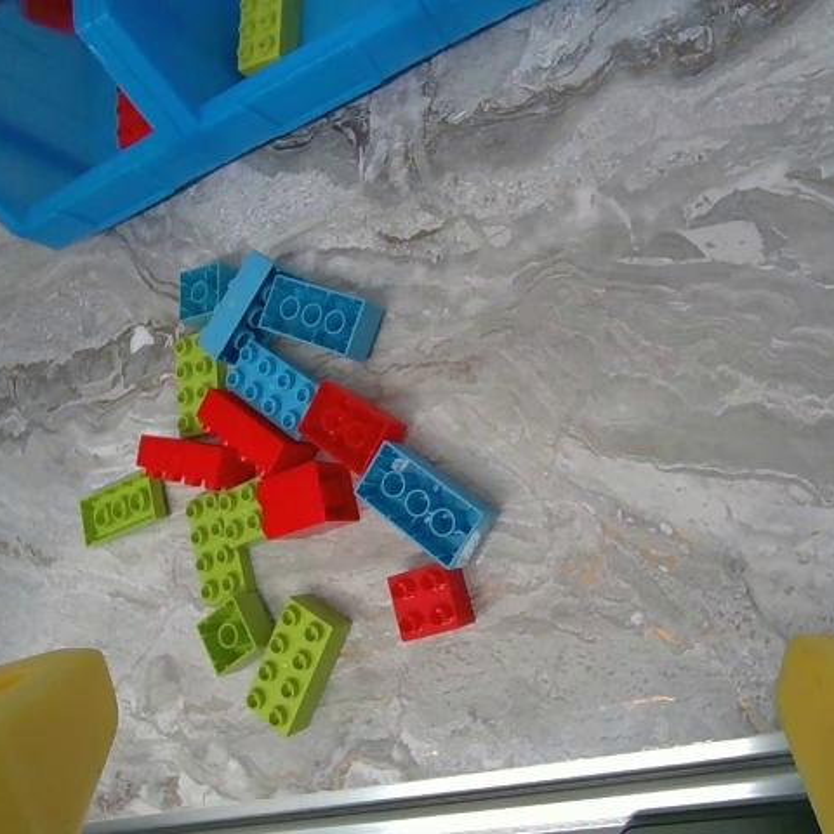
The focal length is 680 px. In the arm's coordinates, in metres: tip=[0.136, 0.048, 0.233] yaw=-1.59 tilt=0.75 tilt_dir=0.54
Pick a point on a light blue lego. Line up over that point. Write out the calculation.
Light blue lego: pixel (419, 499)
Going straight down, the gripper lands at: (675, 577)
Gap right in the picture ≈ -0.114 m
Gap up in the picture ≈ 0.038 m
Picture right, in the arm's axes = (cos(yaw), sin(yaw)) = (cos(-1.59), sin(-1.59)) = (-0.019, -1.000)
Picture up, in the arm's axes = (-sin(yaw), cos(yaw)) = (1.000, -0.019)
Move = gap right × picture right + gap up × picture up = -0.114 × (-0.019, -1.000) + 0.038 × (1.000, -0.019) = (0.040, 0.113) m
Goal = tip + move = (0.136, 0.048) + (0.040, 0.113) = (0.176, 0.161) m
Distance to move = √(0.040² + 0.113²) = 0.120 m
Lined up before moving (within 0.02 m)? 0.120 ≥ 0.02, so no
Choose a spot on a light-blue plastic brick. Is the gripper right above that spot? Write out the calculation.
Light-blue plastic brick: pixel (329, 320)
Going straight down, the gripper lands at: (675, 577)
Gap right in the picture ≈ -0.163 m
Gap up in the picture ≈ 0.135 m
Picture right, in the arm's axes = (cos(yaw), sin(yaw)) = (cos(-1.59), sin(-1.59)) = (-0.019, -1.000)
Picture up, in the arm's axes = (-sin(yaw), cos(yaw)) = (1.000, -0.019)
Move = gap right × picture right + gap up × picture up = -0.163 × (-0.019, -1.000) + 0.135 × (1.000, -0.019) = (0.138, 0.160) m
Goal = tip + move = (0.136, 0.048) + (0.138, 0.160) = (0.274, 0.208) m
Distance to move = √(0.138² + 0.160²) = 0.211 m
Lined up (within 0.02 m)? 0.211 ≥ 0.02, so no
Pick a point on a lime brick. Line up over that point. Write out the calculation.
Lime brick: pixel (310, 633)
Going straight down, the gripper lands at: (675, 577)
Gap right in the picture ≈ -0.177 m
Gap up in the picture ≈ -0.027 m
Picture right, in the arm's axes = (cos(yaw), sin(yaw)) = (cos(-1.59), sin(-1.59)) = (-0.019, -1.000)
Picture up, in the arm's axes = (-sin(yaw), cos(yaw)) = (1.000, -0.019)
Move = gap right × picture right + gap up × picture up = -0.177 × (-0.019, -1.000) + (-0.027) × (1.000, -0.019) = (-0.024, 0.178) m
Goal = tip + move = (0.136, 0.048) + (-0.024, 0.178) = (0.112, 0.226) m
Distance to move = √((-0.024)² + 0.178²) = 0.180 m
Lined up before moving (within 0.02 m)? 0.180 ≥ 0.02, so no
